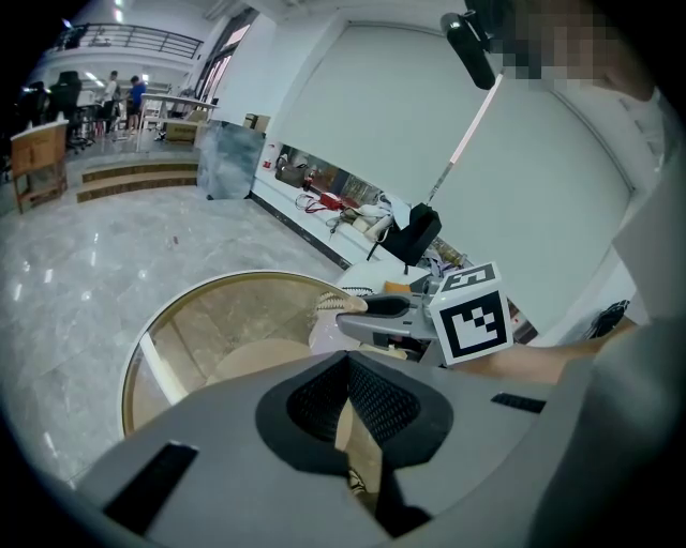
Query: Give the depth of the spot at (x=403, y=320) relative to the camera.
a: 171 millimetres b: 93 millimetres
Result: a
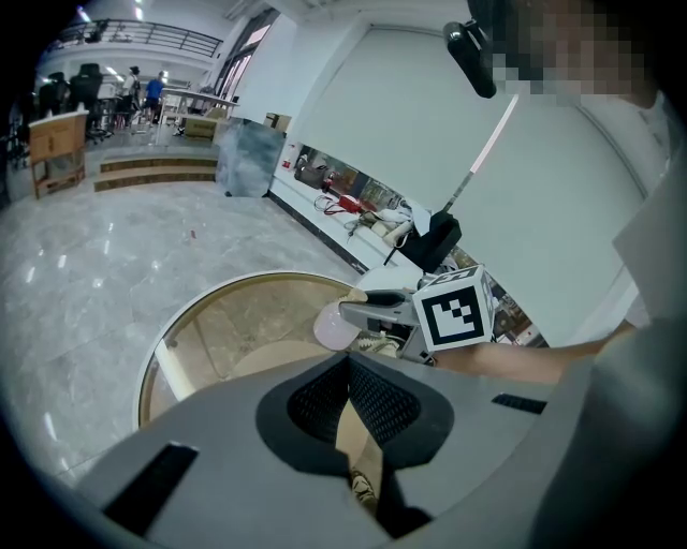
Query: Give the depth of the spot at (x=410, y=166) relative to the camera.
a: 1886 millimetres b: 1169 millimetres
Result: b
